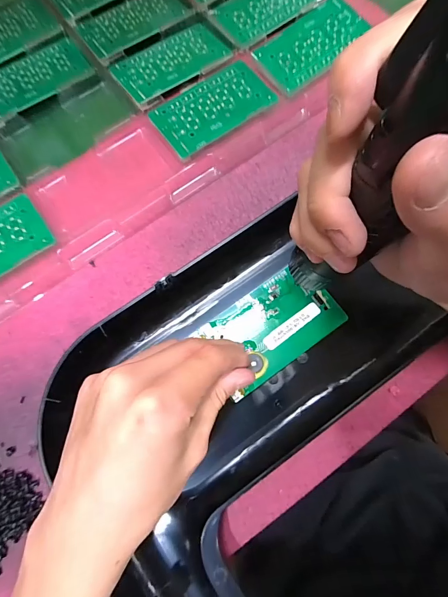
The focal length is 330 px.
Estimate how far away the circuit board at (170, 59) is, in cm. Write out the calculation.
Edge pixels: (123, 87), (217, 37)
Real span: about 10.2 cm
Apparent span = sqrt((217 - 123)^2 + (87 - 37)^2) = 106 px
Depth = focal length * real span / apparent span = 330 * 10.2 / 106 = 31.8 cm
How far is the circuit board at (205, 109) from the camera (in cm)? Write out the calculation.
Edge pixels: (164, 137), (261, 79)
Real span: about 10.3 cm
Apparent span = sqrt((261 - 164)^2 + (137 - 79)^2) = 113 px
Depth = focal length * real span / apparent span = 330 * 10.3 / 113 = 30.1 cm
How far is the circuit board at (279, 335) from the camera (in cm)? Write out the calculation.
Edge pixels: (231, 399), (347, 317)
Real span: about 10.6 cm
Apparent span = sqrt((347 - 231)^2 + (399 - 317)^2) = 142 px
Depth = focal length * real span / apparent span = 330 * 10.6 / 142 = 24.6 cm
